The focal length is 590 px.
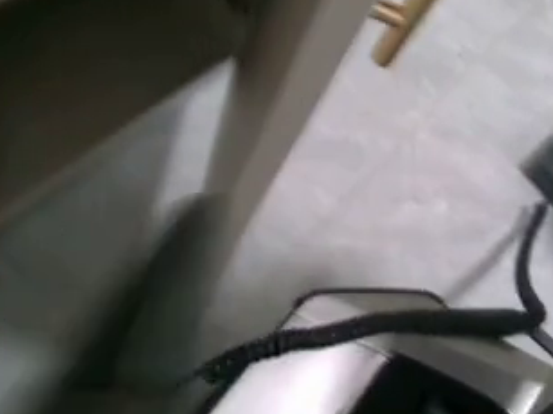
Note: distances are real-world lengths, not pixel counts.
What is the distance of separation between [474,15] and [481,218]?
372 millimetres

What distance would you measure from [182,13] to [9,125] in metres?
0.23

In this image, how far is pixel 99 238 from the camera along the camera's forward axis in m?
0.76

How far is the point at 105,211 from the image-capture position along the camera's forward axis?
0.77 metres

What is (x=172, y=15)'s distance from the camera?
27.20 inches

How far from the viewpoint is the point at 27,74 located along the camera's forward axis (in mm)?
609

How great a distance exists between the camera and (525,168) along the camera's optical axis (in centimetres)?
90.4

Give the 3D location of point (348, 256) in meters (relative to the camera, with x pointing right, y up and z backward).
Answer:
(0.100, -0.067, -0.791)

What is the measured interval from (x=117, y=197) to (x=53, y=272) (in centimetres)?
12.3

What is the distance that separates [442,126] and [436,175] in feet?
0.28

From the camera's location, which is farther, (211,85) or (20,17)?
(211,85)

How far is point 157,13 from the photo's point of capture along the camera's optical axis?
683 mm

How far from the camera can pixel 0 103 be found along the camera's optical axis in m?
0.59

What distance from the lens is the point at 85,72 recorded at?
0.63 meters

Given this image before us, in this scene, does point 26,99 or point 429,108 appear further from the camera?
point 429,108

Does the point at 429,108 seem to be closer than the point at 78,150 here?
No

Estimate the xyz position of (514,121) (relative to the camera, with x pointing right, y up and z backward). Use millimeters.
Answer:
(393, 142, -934)

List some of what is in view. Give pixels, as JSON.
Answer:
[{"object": "open door", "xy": [296, 67]}]
